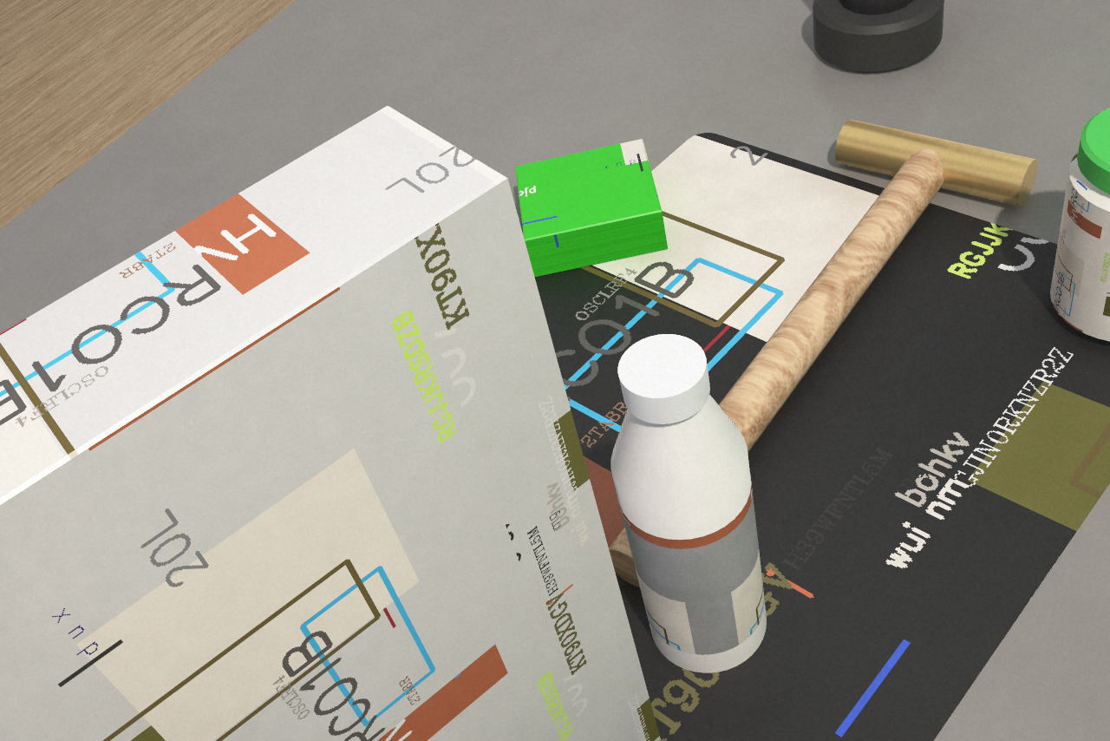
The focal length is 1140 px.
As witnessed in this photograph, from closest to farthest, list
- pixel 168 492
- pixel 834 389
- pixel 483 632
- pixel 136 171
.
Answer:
pixel 168 492 → pixel 483 632 → pixel 834 389 → pixel 136 171

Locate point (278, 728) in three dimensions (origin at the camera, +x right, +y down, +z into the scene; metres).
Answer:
(-0.074, 0.096, 0.306)

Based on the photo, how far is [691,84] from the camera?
0.792 metres

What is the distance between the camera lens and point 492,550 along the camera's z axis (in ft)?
1.078

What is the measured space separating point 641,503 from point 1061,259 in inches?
11.06

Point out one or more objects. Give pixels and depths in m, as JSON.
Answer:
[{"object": "bottle", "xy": [688, 508], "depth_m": 0.399}, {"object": "box", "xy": [590, 208], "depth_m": 0.667}]

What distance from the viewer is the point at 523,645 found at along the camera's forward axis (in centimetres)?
36.3

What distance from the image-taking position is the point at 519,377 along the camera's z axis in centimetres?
30.0

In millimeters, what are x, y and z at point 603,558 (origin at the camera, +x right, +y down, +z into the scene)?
(16, 61, 369)

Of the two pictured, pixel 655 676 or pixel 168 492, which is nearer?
pixel 168 492

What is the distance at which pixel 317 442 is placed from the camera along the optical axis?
266 millimetres

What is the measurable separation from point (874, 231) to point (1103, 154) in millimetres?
132

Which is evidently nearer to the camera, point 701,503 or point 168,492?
point 168,492

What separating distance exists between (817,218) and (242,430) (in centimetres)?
48.4

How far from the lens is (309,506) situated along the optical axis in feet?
0.898

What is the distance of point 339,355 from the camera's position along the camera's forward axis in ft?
0.844

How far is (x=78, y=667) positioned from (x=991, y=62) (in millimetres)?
681

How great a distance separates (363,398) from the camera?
0.268 m
